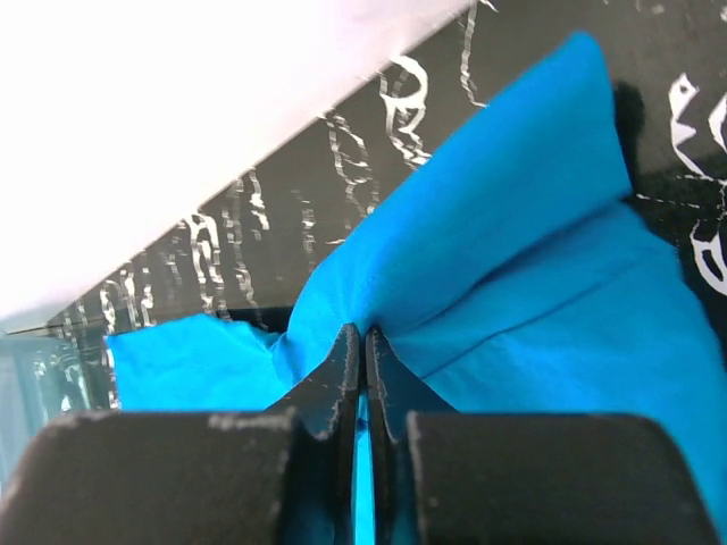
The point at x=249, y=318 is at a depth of 0.326 m.
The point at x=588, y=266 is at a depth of 0.166 m.
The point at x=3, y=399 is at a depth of 0.666 m.
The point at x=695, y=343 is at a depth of 0.147 m.
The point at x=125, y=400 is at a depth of 0.489 m.
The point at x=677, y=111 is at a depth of 0.149 m.
